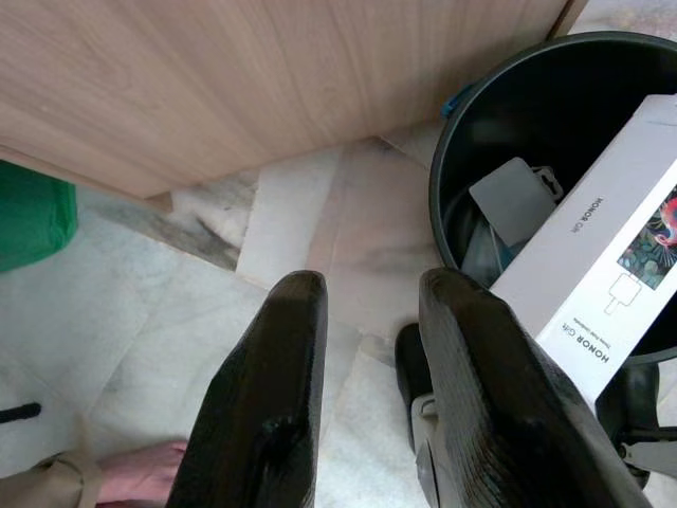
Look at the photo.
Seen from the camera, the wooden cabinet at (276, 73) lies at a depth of 42.6 centimeters.
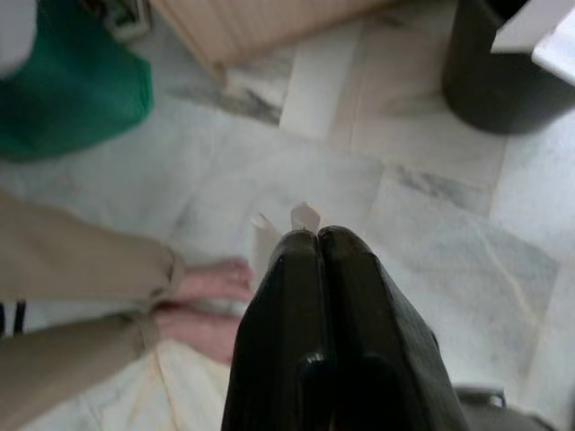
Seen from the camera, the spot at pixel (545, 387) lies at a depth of 58.9 centimeters.
